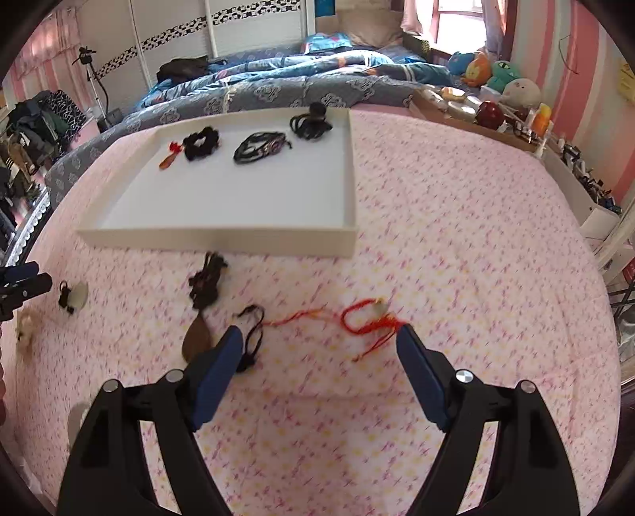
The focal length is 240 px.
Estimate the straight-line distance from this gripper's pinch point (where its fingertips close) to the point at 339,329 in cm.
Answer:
3.7

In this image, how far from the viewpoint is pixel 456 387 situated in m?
0.065

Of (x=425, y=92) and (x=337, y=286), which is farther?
(x=425, y=92)

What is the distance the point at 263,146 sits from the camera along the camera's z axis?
263 mm

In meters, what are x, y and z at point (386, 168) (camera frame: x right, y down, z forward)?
(0.080, -0.108, 0.265)

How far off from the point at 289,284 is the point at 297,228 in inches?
1.72

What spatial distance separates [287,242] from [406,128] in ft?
0.957

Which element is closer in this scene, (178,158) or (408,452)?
(408,452)

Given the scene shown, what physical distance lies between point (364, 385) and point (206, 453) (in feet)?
0.384

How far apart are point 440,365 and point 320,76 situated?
2.788ft

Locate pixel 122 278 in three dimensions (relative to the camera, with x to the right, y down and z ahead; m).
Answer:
(-0.198, 0.017, 0.188)

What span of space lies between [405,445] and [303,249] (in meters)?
0.158

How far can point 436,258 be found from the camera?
0.193 meters

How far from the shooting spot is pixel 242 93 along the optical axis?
0.587 meters

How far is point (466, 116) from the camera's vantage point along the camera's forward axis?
404 millimetres

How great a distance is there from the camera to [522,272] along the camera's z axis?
0.180 m

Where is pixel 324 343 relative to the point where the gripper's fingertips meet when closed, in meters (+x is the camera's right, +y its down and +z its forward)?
(0.003, 0.019, 0.028)

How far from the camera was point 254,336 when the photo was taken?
0.525ft

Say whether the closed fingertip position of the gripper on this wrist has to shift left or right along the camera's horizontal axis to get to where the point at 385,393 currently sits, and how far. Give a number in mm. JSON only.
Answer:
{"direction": "right", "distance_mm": 42}

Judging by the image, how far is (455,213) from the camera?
8.80 inches

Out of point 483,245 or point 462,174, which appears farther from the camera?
point 462,174

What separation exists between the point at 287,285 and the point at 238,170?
6.60 inches

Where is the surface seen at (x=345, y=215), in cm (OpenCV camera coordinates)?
(2.5, -4.0, 21.6)

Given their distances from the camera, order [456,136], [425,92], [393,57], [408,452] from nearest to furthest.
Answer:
[408,452] < [456,136] < [425,92] < [393,57]

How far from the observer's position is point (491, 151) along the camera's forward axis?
308 mm

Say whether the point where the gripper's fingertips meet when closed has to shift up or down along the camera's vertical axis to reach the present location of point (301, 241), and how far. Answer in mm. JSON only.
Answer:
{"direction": "up", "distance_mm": 50}

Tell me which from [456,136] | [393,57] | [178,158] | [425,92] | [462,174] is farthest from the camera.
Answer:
[393,57]
